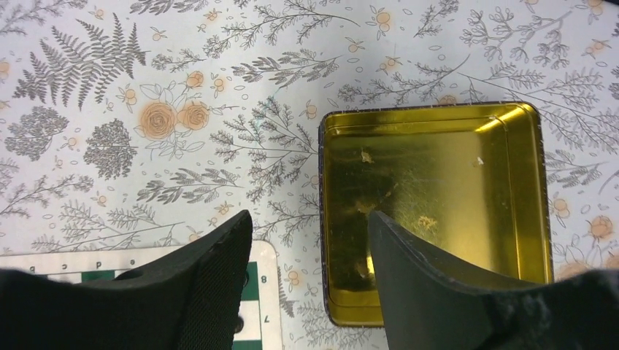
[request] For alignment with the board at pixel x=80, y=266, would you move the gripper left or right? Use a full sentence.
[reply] From the hand's current position, the board at pixel x=80, y=266 is to the left.
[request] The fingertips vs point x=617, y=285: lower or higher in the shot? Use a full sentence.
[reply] In the shot, the fingertips appear higher than point x=617, y=285.
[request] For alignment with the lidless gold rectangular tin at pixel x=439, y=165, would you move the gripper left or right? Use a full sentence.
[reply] From the hand's current position, the lidless gold rectangular tin at pixel x=439, y=165 is to the right.
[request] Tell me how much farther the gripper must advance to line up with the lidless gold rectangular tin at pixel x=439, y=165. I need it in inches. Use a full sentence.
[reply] Measured along the approach axis, the fingertips are short of the lidless gold rectangular tin at pixel x=439, y=165 by 4.6 in.
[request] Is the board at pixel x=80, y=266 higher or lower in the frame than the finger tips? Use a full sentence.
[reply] The board at pixel x=80, y=266 is lower in the frame.
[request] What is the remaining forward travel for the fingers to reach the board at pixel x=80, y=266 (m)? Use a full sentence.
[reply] Measured along the approach axis, the fingertips are short of the board at pixel x=80, y=266 by 0.055 m.
